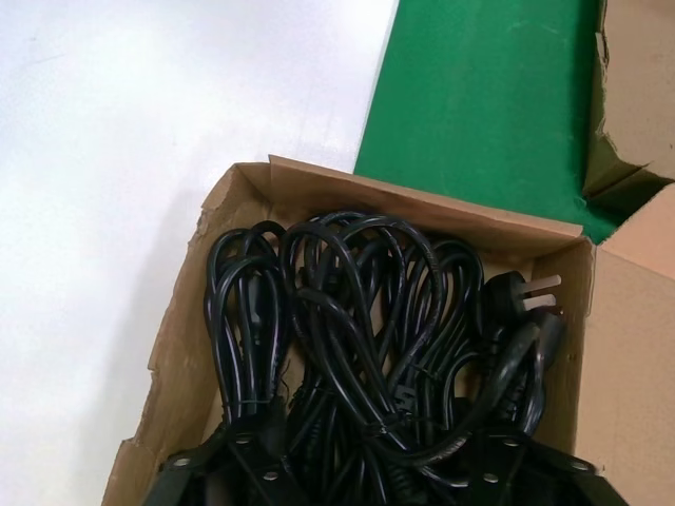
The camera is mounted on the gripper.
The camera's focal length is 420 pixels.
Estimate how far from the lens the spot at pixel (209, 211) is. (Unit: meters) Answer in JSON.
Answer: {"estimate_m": 0.216}
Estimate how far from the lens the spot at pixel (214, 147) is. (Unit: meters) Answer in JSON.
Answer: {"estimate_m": 0.282}
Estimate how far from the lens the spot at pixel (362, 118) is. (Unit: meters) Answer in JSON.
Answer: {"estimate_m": 0.296}
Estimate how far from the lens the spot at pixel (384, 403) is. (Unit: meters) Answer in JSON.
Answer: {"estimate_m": 0.156}
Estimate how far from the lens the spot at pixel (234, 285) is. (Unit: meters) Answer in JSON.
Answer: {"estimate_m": 0.217}
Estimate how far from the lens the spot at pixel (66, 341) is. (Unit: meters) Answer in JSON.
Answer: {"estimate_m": 0.244}
